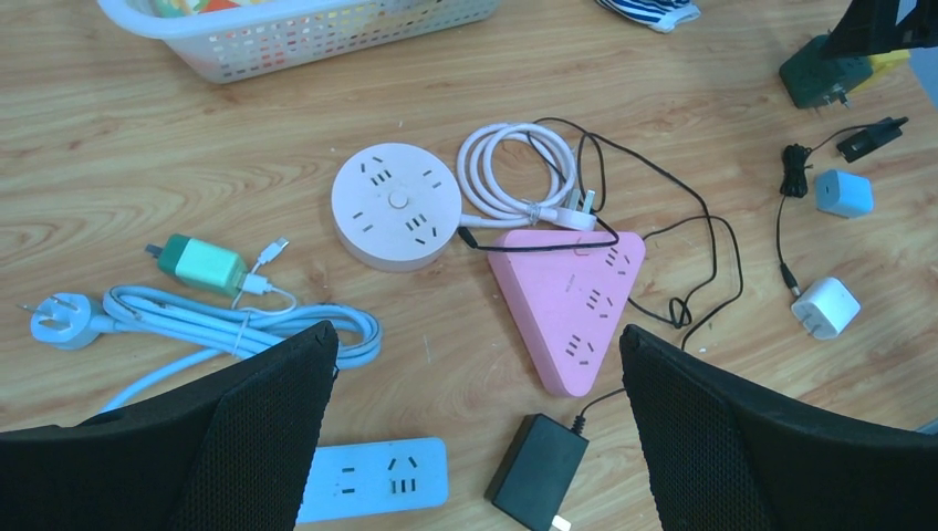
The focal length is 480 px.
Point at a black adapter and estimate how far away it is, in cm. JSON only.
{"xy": [529, 486], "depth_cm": 32.7}
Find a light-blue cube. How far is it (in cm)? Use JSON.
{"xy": [842, 188], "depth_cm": 48.6}
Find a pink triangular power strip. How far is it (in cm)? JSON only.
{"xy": [564, 287], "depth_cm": 36.8}
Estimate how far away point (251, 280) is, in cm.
34.2
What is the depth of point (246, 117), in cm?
39.3
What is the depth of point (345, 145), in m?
0.41
